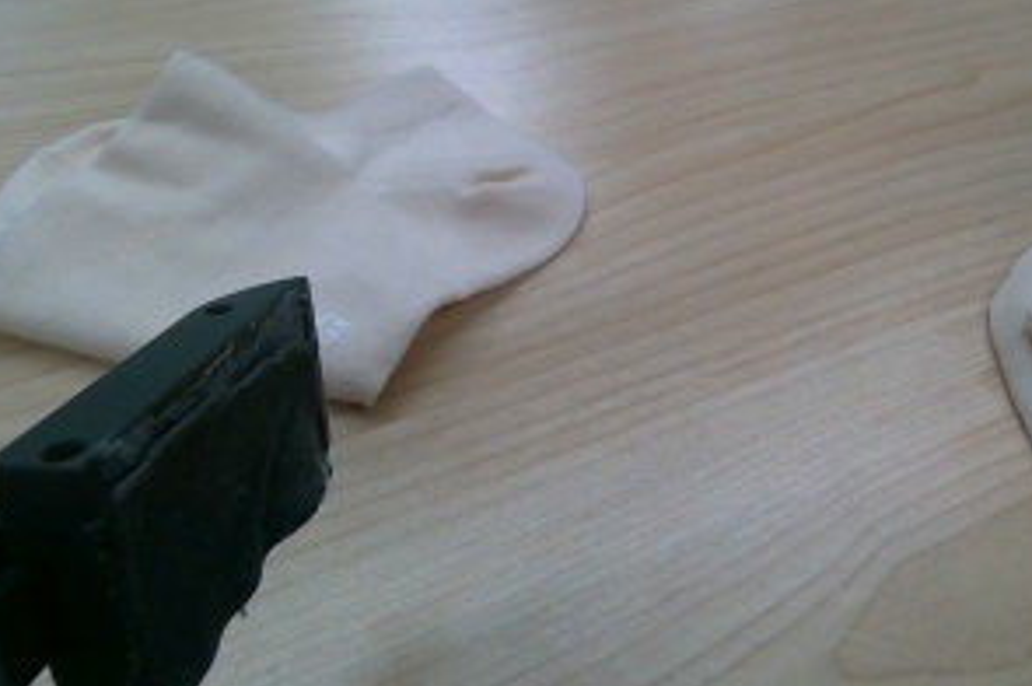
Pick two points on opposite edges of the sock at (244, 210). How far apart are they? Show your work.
Real size ~ 12.0 cm
Endpoints: (18, 171), (538, 262)
Size in pixels = sqrt((538 - 18)**2 + (262 - 171)**2) = 528 px
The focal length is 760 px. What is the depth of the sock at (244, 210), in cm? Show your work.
Depth = focal length * real size / size in pixels = 760 * 12.0 / 528 = 17.3 cm
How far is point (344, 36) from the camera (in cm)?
23.1
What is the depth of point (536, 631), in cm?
12.5
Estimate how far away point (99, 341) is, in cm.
14.5
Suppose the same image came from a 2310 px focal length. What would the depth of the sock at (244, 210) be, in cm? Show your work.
Depth = focal length * real size / size in pixels = 2310 * 12.0 / 528 = 52.5 cm
